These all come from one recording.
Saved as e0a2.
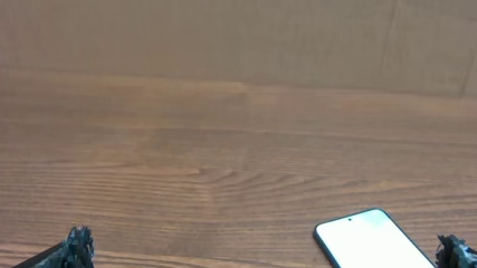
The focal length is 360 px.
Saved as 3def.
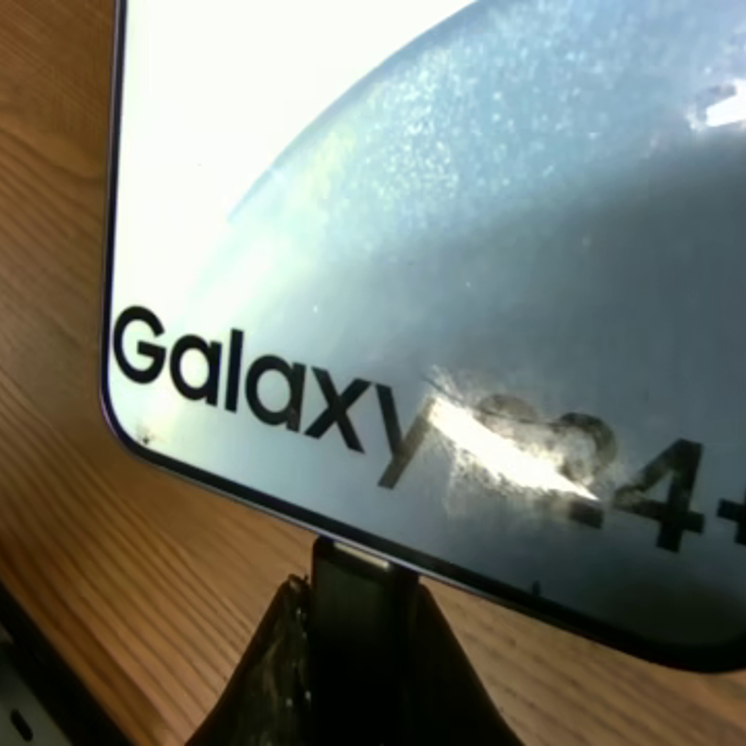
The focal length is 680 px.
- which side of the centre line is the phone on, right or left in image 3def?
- right
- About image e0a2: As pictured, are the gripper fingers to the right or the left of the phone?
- left
